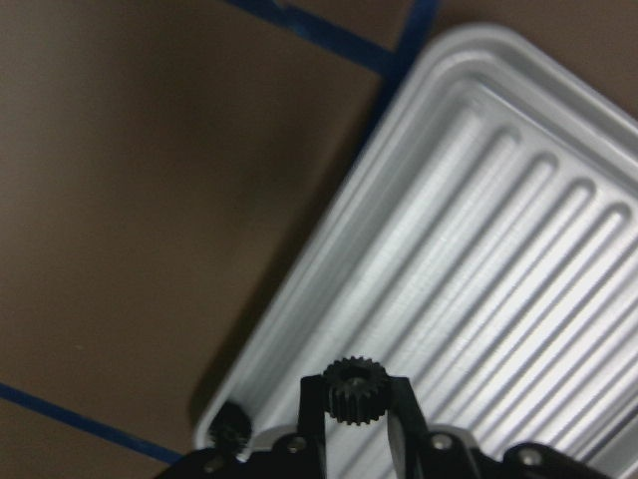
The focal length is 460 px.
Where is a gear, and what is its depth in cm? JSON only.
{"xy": [357, 381], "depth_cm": 14.9}
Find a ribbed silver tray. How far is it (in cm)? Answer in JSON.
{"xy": [471, 259], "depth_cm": 23.4}
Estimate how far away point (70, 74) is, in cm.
21.8
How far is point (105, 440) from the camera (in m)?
0.285
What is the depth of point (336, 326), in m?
0.250
